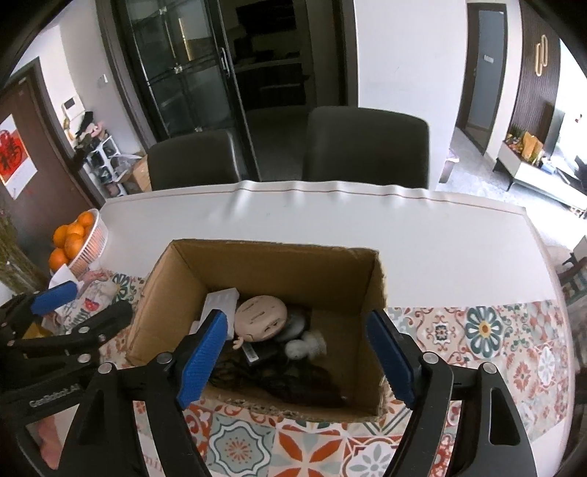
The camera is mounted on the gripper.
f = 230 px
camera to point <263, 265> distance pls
Approximately 0.245 m.
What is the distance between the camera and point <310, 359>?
Approximately 0.273 m.
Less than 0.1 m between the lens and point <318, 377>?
No.
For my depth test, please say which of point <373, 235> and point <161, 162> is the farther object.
Point <161, 162>.
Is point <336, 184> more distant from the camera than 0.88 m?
No.
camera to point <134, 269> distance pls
Approximately 0.424 m.
